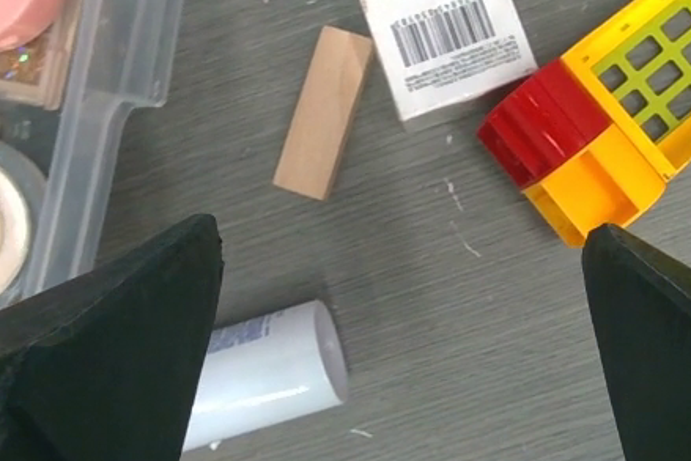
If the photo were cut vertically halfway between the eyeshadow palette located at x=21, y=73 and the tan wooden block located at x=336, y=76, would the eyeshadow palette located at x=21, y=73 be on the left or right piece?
Left.
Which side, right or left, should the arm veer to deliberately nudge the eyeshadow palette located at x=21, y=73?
Left.
